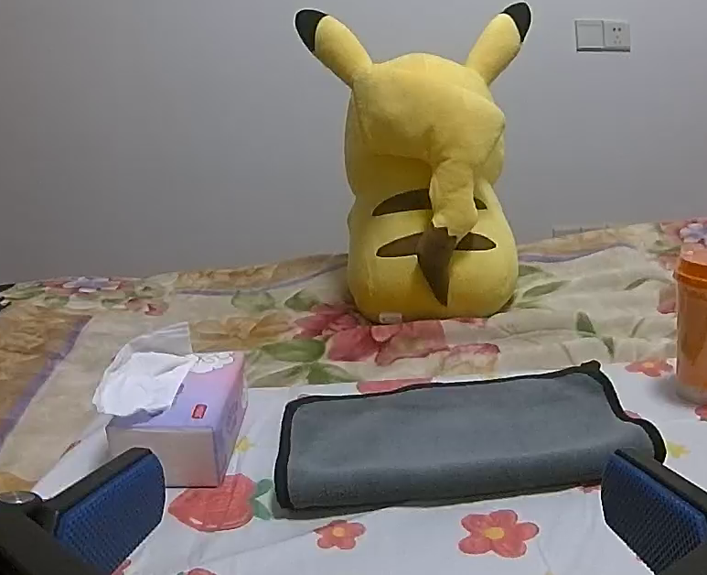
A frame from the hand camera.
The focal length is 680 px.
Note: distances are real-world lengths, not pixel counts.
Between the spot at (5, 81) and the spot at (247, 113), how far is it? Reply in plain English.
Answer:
The 3D distance between the spot at (247, 113) and the spot at (5, 81) comes to 0.7 metres.
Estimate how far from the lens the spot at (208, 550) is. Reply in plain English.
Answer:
In this image, the depth of the spot at (208, 550) is roughly 0.4 metres.
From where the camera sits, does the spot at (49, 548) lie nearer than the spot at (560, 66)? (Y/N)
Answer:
Y
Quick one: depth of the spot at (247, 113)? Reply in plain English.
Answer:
The spot at (247, 113) sits 1.8 metres from the camera.
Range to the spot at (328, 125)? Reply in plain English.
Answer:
Looking through the camera, the spot at (328, 125) is about 1.8 metres away.
